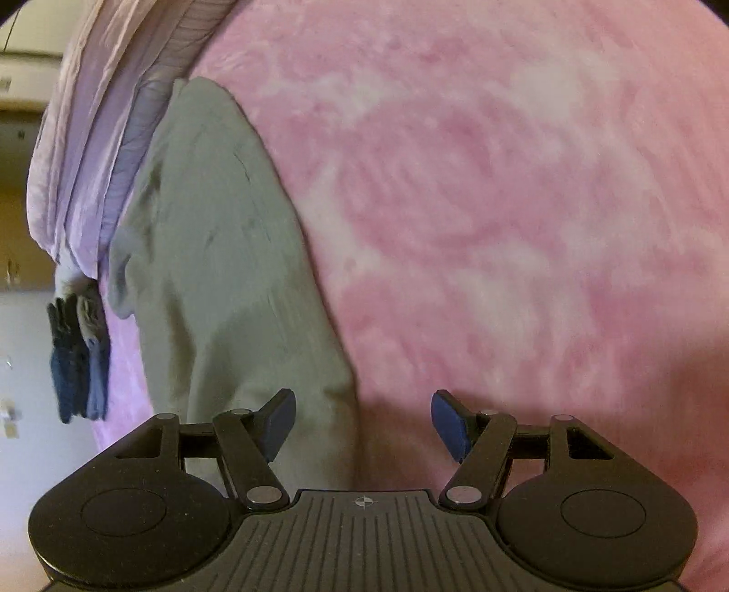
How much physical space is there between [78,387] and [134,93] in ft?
2.657

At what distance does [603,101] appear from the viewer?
0.084 m

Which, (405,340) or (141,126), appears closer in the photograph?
(405,340)

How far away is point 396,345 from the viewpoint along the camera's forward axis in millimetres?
148

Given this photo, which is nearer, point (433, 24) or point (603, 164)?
point (603, 164)

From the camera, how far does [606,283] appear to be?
0.304 feet

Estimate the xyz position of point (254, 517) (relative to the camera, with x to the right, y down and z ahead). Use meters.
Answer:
(-0.018, 0.036, 0.051)

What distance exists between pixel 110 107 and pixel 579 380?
2.161ft

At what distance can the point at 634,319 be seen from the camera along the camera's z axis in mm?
86

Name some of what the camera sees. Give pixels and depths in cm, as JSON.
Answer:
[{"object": "blanket", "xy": [501, 205], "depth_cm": 11.6}, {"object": "lilac striped bedcover", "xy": [91, 128], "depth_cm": 39.1}]

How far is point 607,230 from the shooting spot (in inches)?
3.59

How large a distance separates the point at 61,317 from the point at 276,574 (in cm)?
96.5

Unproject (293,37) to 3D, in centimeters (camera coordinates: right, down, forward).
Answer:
(-4.6, -20.7, 19.2)

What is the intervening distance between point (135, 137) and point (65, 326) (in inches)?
21.44

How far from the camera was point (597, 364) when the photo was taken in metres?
0.096

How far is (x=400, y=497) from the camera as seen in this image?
0.058 meters

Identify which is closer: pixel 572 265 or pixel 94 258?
pixel 572 265

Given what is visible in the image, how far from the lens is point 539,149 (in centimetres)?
10.4
